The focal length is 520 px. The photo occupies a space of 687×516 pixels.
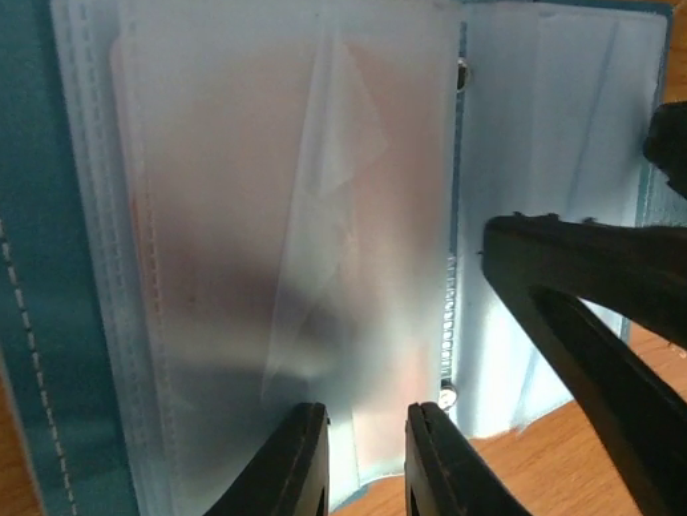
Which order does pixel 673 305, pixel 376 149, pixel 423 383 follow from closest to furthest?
pixel 673 305 → pixel 376 149 → pixel 423 383

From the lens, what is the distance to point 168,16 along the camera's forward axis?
64 millimetres

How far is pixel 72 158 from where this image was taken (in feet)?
0.220

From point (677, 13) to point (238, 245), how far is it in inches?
5.62

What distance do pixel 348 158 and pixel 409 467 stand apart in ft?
0.178

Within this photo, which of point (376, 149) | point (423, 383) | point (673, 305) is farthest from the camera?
point (423, 383)

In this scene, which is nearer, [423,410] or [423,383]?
[423,410]

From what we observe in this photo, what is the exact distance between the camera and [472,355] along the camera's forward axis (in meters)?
0.122

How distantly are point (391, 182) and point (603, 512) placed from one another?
0.648 feet

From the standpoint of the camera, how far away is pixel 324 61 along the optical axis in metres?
0.075

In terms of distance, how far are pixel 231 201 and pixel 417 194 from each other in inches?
1.45

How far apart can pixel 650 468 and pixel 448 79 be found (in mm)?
73

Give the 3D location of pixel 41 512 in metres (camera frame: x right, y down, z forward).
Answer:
(-0.046, 0.039, 0.080)

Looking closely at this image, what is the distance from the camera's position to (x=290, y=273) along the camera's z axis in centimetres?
8.5

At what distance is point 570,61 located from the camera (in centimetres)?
10.9

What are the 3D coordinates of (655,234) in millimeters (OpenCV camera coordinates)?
(46, -3, 75)

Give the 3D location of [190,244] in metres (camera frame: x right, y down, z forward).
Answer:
(-0.022, -0.002, 0.075)

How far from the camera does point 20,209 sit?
0.065m

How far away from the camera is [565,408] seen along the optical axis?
6.61 inches

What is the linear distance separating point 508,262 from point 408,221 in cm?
2.2

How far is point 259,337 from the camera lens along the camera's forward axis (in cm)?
8.6

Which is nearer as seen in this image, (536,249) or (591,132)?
(536,249)

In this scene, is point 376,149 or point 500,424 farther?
point 500,424
